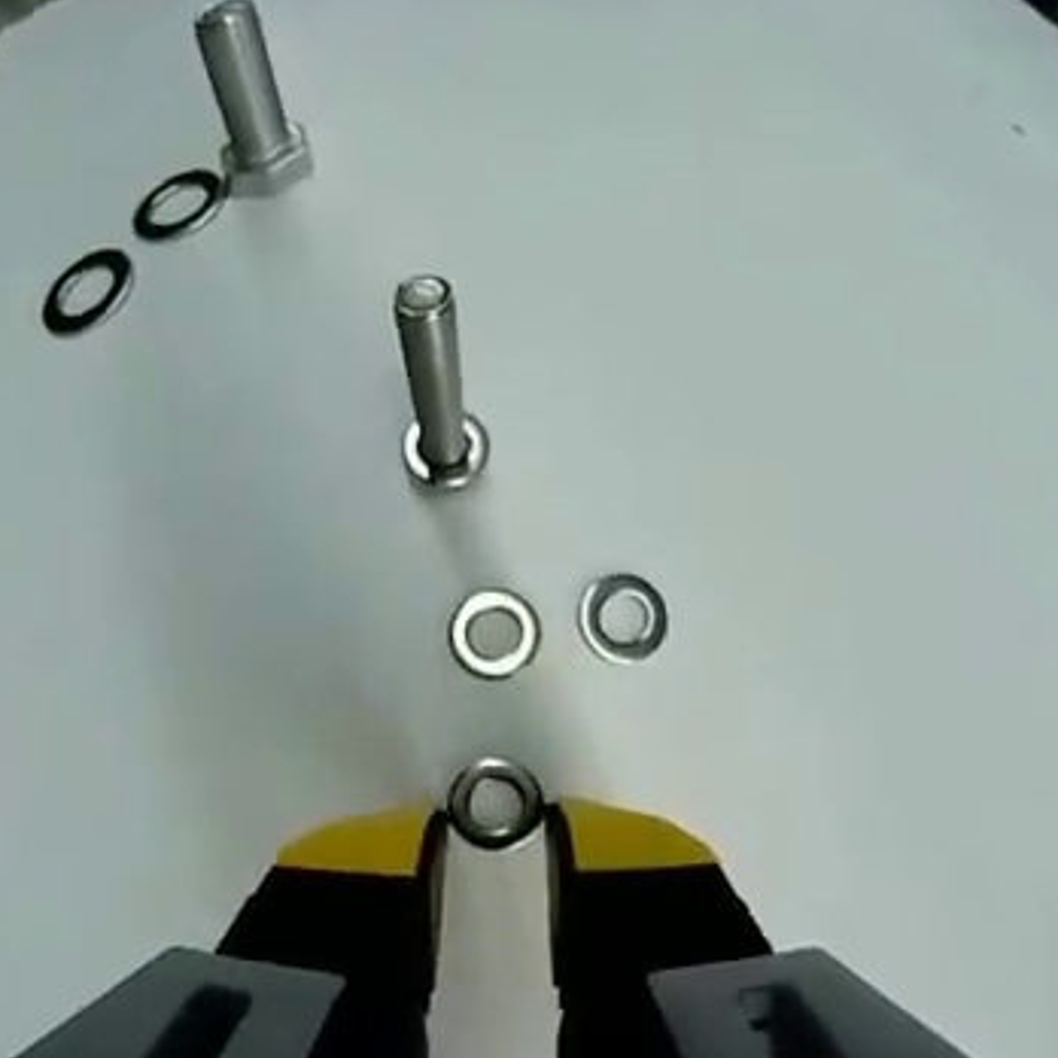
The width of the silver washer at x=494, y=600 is 0.020 m.
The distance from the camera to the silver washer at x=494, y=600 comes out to 0.138 m.
